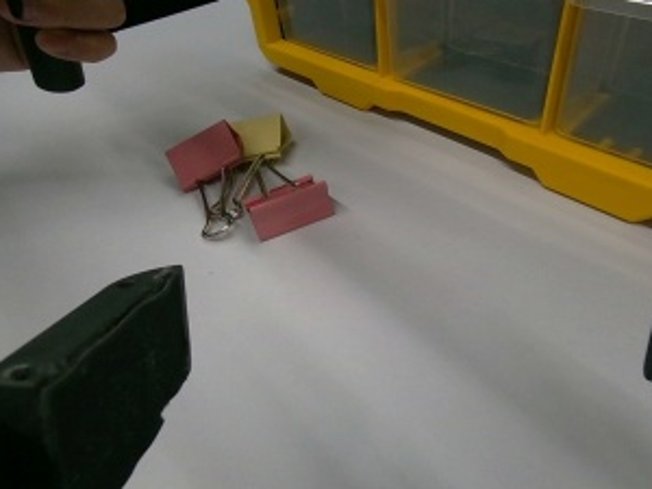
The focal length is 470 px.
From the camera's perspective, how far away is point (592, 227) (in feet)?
0.73

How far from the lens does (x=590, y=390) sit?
0.533 feet

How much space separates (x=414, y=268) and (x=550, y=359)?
72 mm

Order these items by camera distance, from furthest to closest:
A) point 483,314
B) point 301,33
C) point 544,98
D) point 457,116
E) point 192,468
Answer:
point 301,33, point 457,116, point 544,98, point 483,314, point 192,468

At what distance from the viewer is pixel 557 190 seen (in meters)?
0.24

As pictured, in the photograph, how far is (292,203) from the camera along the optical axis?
9.68 inches

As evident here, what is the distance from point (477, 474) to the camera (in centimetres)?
14.9

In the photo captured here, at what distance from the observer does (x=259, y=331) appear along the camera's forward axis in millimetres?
207

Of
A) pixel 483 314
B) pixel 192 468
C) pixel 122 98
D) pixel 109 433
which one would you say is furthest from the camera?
pixel 122 98

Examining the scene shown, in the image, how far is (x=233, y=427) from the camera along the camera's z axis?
176mm

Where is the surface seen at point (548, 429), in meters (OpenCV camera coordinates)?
(0.076, 0.063, 0.155)

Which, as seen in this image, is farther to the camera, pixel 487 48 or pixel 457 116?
pixel 457 116

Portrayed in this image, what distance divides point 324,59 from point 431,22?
0.11 metres

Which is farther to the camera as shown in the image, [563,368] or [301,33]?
[301,33]

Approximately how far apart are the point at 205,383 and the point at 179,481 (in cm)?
3.7

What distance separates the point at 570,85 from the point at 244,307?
18.8 centimetres

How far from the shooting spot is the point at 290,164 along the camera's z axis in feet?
0.99

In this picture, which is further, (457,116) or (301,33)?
(301,33)

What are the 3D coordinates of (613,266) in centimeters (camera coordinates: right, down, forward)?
(13.0, 1.0, 20.1)

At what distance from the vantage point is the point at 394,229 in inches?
9.50

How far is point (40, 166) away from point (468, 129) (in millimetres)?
289

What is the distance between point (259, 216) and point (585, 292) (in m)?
0.16

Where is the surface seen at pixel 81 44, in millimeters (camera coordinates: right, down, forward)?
(-124, -102, 251)
